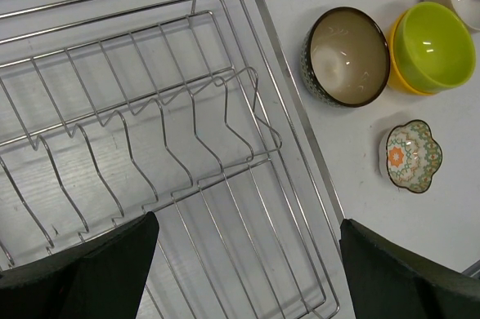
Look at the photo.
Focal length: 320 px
The lime-green bowl seen at (x=433, y=42), left of the hand or right of it?
Right.
The orange bowl seen at (x=401, y=77), left of the hand or right of it?
Right.
The brown bowl seen at (x=345, y=55), left of the hand or right of it?
Right.
The scalloped patterned bowl seen at (x=414, y=156), left of the hand or right of it?
Right.
How much does the wrist need to advance for the fingertips to be even with the scalloped patterned bowl seen at (x=414, y=156)?
251 millimeters.
